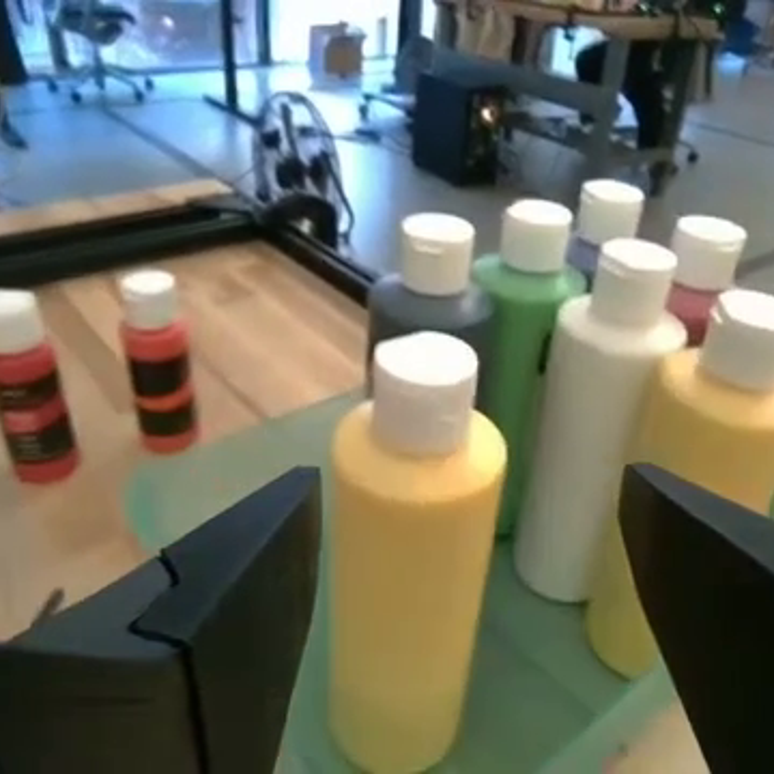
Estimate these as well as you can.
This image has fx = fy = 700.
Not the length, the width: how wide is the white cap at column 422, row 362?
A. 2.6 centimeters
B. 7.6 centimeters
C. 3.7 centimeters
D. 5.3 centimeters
A
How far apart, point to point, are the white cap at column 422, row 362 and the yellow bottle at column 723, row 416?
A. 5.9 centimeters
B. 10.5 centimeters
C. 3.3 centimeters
B
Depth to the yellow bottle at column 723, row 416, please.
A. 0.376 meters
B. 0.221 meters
B
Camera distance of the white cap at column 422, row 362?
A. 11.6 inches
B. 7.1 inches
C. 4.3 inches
B
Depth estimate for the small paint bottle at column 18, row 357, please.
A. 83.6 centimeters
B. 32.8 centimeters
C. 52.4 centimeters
B
